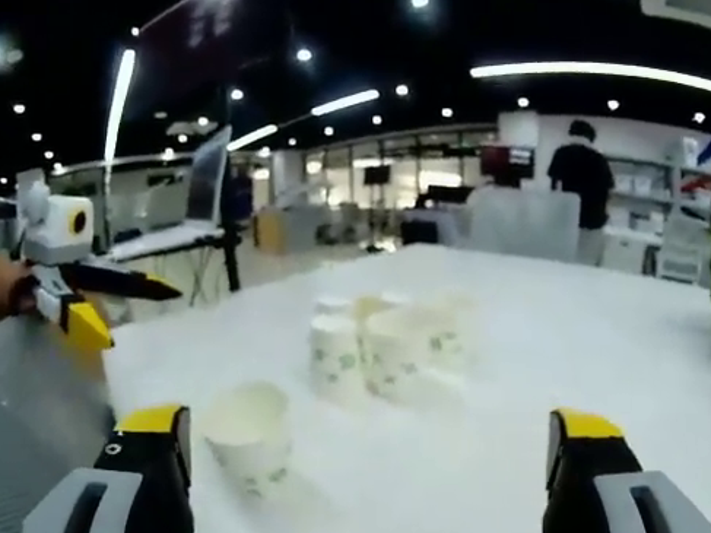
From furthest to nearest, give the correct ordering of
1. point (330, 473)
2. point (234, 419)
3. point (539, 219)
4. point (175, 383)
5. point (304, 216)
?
point (304, 216), point (539, 219), point (175, 383), point (330, 473), point (234, 419)

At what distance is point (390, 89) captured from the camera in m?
4.22

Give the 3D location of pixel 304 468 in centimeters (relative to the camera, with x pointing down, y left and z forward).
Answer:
(16.8, 4.4, 21.7)

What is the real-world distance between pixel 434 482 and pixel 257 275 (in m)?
4.03

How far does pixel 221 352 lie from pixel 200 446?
0.20m

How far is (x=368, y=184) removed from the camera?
507.0cm

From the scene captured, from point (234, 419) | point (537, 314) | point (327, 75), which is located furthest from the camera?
point (327, 75)

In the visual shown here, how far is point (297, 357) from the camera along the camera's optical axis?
412mm

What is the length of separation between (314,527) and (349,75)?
4.68 metres

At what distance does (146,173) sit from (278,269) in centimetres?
350.0

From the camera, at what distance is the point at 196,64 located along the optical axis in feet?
1.90

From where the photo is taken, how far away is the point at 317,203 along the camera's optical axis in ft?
17.88

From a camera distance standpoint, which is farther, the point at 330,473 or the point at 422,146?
the point at 422,146

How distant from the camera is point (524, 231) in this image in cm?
104.3

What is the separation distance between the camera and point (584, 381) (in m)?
0.29

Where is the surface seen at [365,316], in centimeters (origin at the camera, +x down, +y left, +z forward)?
(6.4, -1.3, 39.2)

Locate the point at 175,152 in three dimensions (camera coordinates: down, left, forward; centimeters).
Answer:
(-222.7, 349.5, 497.3)

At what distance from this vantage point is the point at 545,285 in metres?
0.69

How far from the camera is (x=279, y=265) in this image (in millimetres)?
4516

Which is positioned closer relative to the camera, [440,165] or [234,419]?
[234,419]

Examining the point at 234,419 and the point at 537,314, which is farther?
the point at 537,314

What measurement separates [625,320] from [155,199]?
633.6cm

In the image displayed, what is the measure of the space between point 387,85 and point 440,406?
4840 millimetres
